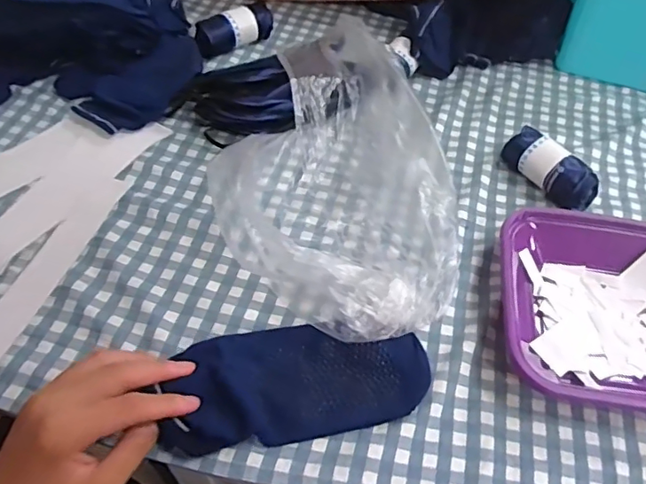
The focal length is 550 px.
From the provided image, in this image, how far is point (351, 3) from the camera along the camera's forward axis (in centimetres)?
77.6

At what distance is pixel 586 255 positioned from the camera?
1.607 feet

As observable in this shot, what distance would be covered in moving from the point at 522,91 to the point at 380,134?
224 millimetres

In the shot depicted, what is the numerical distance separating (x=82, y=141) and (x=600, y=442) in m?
0.539

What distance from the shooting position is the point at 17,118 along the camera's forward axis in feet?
1.954

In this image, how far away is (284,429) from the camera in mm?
398

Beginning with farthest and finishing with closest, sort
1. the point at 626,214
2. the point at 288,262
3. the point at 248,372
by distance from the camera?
1. the point at 626,214
2. the point at 288,262
3. the point at 248,372

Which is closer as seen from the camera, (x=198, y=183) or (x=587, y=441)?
(x=587, y=441)

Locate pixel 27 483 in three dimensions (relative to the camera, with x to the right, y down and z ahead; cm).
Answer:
(-16.8, 13.8, 33.4)

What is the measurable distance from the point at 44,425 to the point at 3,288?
0.176 meters

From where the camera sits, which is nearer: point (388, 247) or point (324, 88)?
point (388, 247)

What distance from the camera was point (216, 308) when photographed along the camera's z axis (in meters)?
0.464

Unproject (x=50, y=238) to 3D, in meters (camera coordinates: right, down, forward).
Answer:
(-0.234, -0.004, 0.499)

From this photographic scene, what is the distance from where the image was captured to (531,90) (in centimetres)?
66.6

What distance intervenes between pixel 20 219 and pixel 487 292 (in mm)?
417

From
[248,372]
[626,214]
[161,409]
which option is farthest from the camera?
[626,214]

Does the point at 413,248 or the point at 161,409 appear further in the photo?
the point at 413,248

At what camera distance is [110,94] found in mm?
598

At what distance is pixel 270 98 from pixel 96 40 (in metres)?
0.228

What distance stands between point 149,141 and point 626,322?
1.599 feet

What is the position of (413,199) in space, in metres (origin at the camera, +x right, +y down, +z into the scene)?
(0.088, -0.042, 0.529)

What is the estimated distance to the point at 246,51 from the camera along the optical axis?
68.6cm

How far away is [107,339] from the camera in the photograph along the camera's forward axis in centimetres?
44.2
